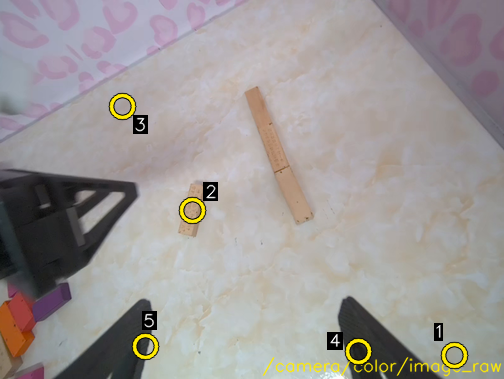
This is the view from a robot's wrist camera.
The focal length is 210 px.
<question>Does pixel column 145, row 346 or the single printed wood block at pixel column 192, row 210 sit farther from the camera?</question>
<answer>single printed wood block at pixel column 192, row 210</answer>
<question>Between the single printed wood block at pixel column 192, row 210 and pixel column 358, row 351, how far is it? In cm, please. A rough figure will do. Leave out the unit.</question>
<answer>28</answer>
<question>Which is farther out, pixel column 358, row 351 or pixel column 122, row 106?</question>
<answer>pixel column 122, row 106</answer>
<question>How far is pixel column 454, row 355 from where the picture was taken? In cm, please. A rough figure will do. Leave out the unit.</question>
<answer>23</answer>
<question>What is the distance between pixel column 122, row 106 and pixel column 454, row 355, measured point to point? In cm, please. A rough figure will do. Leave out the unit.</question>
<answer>63</answer>
